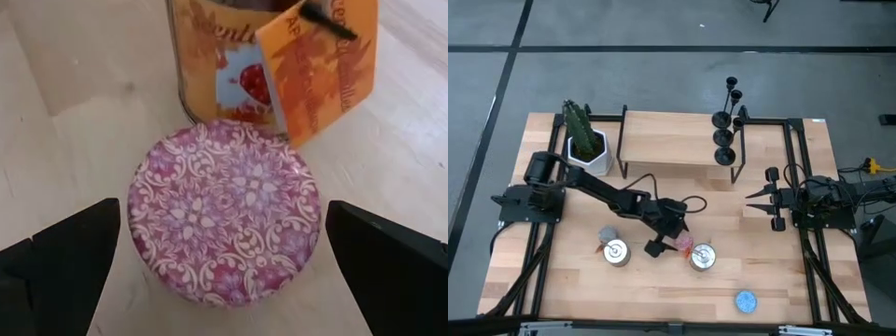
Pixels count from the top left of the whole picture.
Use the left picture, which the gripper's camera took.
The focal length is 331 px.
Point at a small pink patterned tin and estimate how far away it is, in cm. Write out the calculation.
Pixel: (221, 209)
Endpoints: (139, 255), (308, 171)
Span in pixels = √((308 − 139)² + (255 − 171)²) = 189 px
Actual span ≈ 6.2 cm
Depth = focal length × actual span / span in pixels = 331 × 6.2 / 189 = 10.9 cm
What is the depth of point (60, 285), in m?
0.070
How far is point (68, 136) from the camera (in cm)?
16.6
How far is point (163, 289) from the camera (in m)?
0.130
